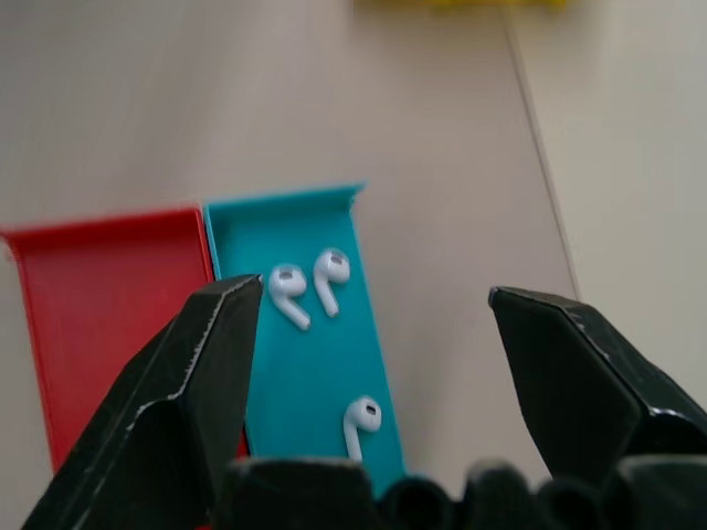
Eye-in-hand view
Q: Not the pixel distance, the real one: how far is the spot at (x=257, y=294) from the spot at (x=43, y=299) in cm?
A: approx. 11.0 centimetres
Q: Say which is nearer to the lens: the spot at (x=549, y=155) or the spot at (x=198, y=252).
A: the spot at (x=198, y=252)
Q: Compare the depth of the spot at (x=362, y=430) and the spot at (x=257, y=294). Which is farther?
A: the spot at (x=362, y=430)
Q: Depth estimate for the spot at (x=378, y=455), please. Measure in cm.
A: approx. 18.9 centimetres
